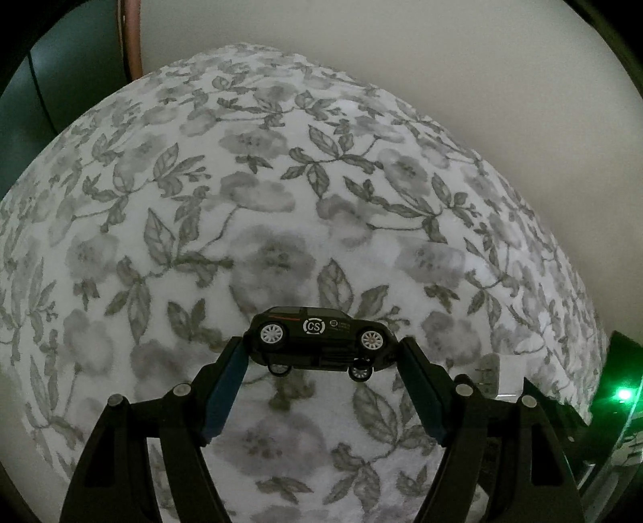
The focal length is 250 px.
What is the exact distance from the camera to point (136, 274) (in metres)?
0.150

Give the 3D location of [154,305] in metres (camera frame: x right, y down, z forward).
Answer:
(-0.118, 0.021, 0.146)

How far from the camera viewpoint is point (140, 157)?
190 millimetres

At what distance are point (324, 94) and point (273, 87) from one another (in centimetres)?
7.5

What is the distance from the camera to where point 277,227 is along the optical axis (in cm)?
18.4

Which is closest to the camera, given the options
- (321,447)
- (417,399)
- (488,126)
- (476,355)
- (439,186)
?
(417,399)

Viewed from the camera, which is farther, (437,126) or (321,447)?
(437,126)

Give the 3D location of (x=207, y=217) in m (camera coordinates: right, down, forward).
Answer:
(-0.089, -0.047, 0.178)

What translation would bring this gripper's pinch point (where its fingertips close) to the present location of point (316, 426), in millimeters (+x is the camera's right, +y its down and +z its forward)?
(-2, 63, 10)

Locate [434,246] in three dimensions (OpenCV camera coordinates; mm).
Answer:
(97, -26, 195)

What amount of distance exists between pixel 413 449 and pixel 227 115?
0.381 meters

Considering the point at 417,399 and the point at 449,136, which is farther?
the point at 449,136

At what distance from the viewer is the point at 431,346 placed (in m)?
0.177

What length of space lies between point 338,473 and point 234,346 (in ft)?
0.384

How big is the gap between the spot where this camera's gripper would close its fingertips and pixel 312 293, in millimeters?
49

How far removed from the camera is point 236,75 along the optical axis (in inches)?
11.05

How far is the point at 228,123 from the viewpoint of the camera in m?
0.228

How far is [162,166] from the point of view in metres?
0.191

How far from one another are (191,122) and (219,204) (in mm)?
147

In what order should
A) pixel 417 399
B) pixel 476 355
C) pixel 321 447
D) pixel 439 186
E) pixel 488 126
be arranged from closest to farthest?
pixel 417 399, pixel 321 447, pixel 476 355, pixel 439 186, pixel 488 126

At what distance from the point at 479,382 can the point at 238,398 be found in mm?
195

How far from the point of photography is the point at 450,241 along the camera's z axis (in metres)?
0.222

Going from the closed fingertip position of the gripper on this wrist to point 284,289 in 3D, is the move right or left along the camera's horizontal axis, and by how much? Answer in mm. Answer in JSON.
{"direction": "left", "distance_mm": 25}

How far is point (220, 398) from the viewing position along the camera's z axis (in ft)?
0.255

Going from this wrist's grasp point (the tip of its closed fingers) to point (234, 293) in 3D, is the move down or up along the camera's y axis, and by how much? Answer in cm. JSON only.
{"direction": "up", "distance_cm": 2.3}

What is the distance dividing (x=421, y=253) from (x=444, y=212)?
0.083 m

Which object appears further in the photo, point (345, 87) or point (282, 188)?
point (345, 87)
